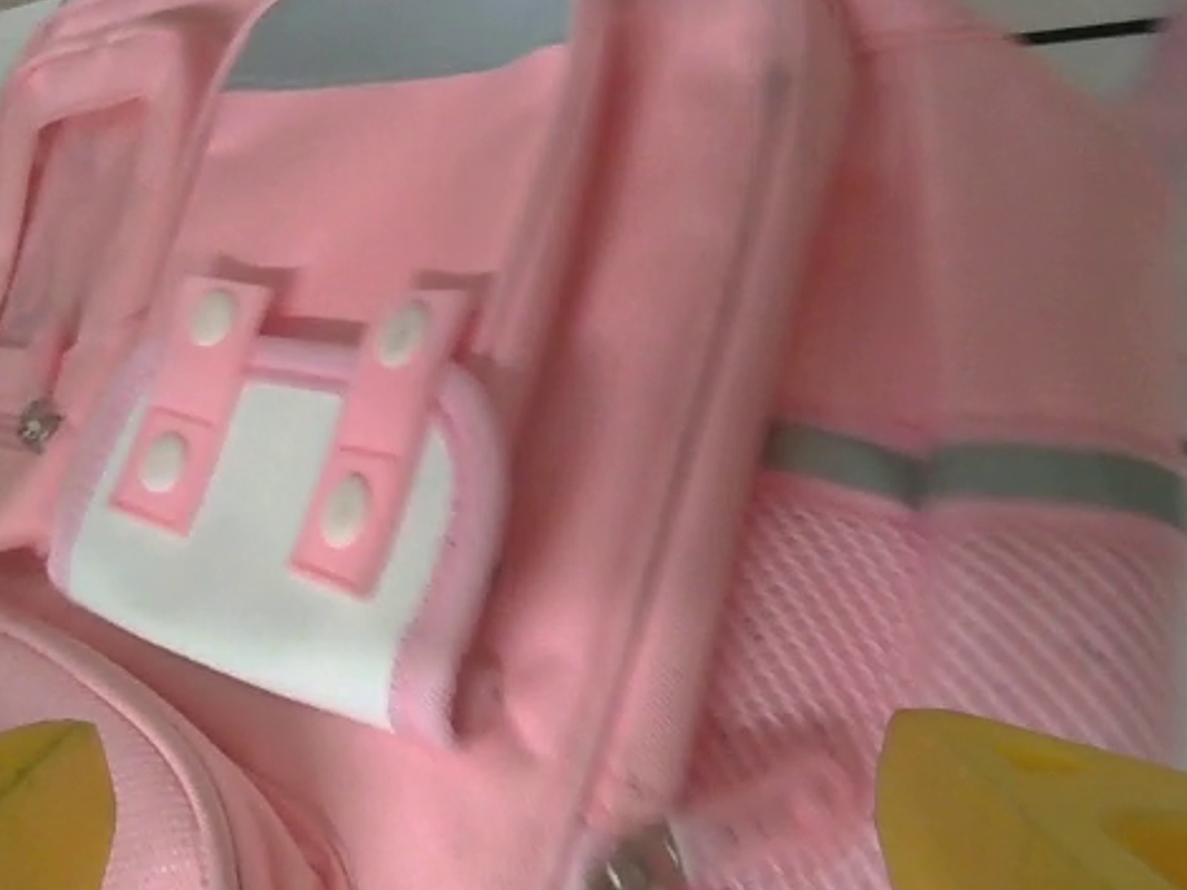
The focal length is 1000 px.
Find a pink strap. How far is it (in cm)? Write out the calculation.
Location: (346, 540)
Endpoints: (332, 580), (428, 290)
Span in the image = √((428 − 332)² + (580 − 290)²) = 305 px
Actual span ≈ 5.4 cm
Distance = focal length × actual span / span in the image = 1000 × 5.4 / 305 = 17.7 cm
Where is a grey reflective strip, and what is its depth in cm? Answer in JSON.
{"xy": [961, 472], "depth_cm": 15.8}
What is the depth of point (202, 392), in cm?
21.3
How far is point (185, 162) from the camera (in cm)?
25.5
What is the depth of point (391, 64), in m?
0.220
